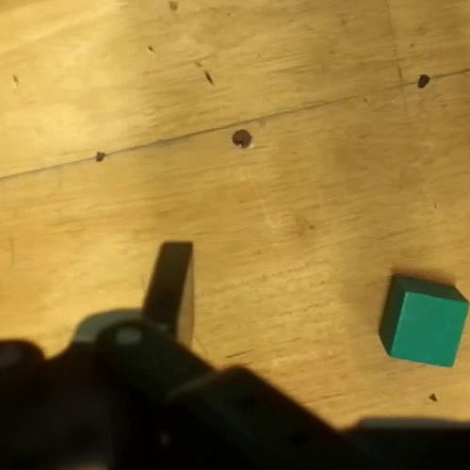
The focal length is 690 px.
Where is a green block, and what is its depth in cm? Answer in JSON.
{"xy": [426, 307], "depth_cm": 32.5}
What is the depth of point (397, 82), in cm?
32.9
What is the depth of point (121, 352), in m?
0.110
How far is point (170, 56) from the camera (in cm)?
32.7
